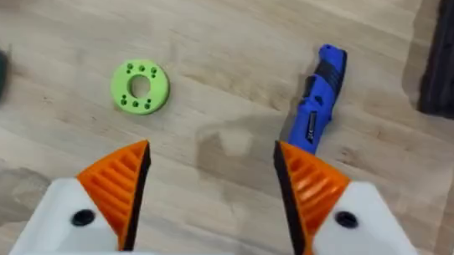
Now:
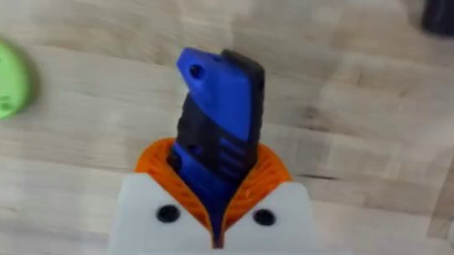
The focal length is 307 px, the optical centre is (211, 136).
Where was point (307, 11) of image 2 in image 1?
[348, 85]
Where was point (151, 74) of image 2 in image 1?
[244, 106]
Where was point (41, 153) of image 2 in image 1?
[154, 146]
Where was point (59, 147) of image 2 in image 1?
[169, 144]
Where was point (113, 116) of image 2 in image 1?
[212, 129]
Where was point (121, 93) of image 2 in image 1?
[222, 114]
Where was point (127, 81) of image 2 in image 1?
[228, 107]
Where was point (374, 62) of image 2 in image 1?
[389, 124]
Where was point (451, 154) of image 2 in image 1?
[444, 201]
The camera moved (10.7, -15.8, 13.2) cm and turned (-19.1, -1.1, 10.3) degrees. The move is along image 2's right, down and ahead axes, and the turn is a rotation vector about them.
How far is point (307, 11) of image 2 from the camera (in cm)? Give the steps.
Same point in image 1: (348, 85)
Lens distortion: small
Corrected for the turn = (348, 85) rotated by (19.1, 1.1, -10.3) degrees = (352, -61)
Shift in y = -61 - 11 = -72 px
Pixels from centre = -61 - 136 = -197 px
Depth = (focal length * move down - pixels from centre * move ahead) / shift = (307 * (-15.8) - (-197) * 13.2) / (-72) = (-4850.6 - (-2600.4)) / (-72) = -2250.2 / (-72) = 31.3 cm
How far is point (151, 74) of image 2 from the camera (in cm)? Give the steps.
Same point in image 1: (244, 106)
Lens distortion: small
Corrected for the turn = (244, 106) rotated by (19.1, 1.1, -10.3) degrees = (237, -12)
Shift in x = 237 - 151 = 86 px
Pixels from centre = 237 - 211 = 26 px
Depth = (focal length * move right - pixels from centre * move ahead) / shift = (307 * 10.7 - 26 * 13.2) / 86 = (3284.9 - 343.2) / 86 = 2941.7 / 86 = 34.2 cm
